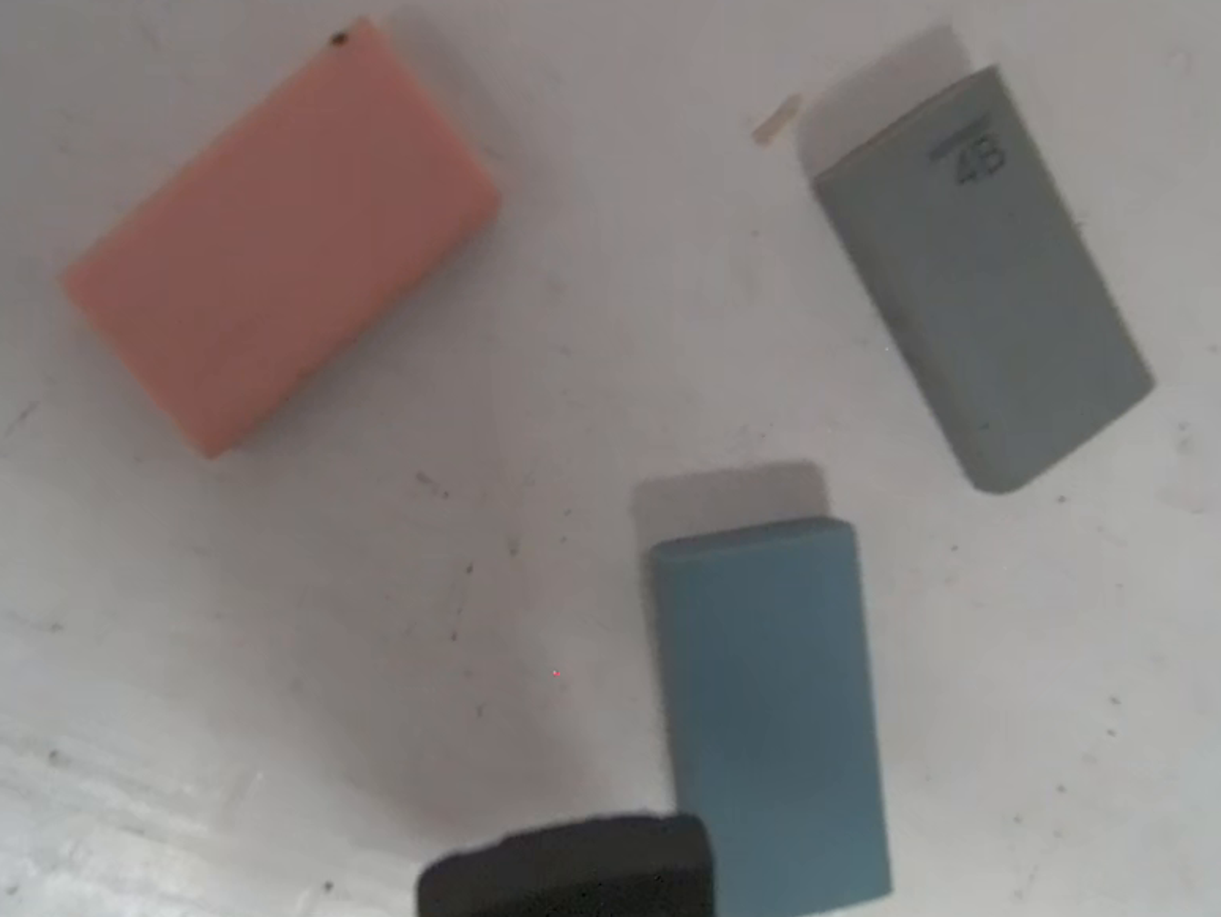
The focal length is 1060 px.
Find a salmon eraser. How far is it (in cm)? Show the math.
Location: (242, 276)
Opposite edges: (131, 373), (438, 106)
Apparent size = sqrt((438 - 131)^2 + (373 - 106)^2) = 407 px
Physical size ≈ 4.4 cm
Depth = focal length * physical size / apparent size = 1060 * 4.4 / 407 = 11.5 cm
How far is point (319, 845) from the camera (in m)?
0.132
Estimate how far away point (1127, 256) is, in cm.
14.3
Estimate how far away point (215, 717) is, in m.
0.130
